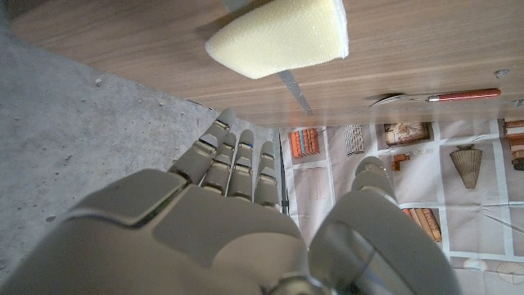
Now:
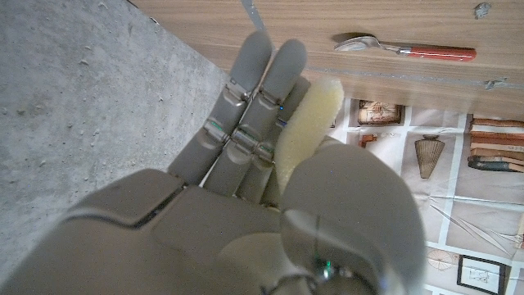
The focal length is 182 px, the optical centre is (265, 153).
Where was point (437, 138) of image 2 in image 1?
[472, 146]
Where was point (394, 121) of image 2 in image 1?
[423, 138]
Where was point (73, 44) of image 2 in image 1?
[169, 149]
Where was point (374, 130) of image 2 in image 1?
[405, 149]
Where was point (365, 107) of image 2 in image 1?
[391, 130]
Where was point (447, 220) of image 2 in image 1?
[508, 228]
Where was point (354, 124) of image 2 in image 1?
[383, 147]
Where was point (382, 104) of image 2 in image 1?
[407, 124]
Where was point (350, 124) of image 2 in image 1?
[379, 148]
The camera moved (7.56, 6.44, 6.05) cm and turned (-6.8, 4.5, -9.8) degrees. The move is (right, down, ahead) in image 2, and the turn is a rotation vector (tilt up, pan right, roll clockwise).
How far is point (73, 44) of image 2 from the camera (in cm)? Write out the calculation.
Same point in image 1: (169, 149)
Lens distortion: small, but non-square pixels can throw off triangulation
Depth ~ 25.6 cm
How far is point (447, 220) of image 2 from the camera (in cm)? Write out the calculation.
Same point in image 1: (508, 228)
Lens distortion: small, but non-square pixels can throw off triangulation
Depth ~ 59.2 cm
